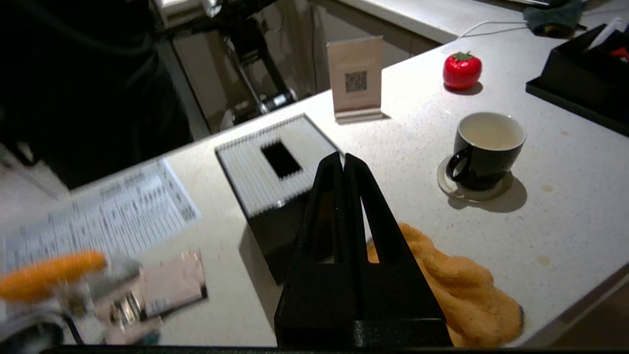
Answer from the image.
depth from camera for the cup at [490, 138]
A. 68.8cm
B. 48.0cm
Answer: B
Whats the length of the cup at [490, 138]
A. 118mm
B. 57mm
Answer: A
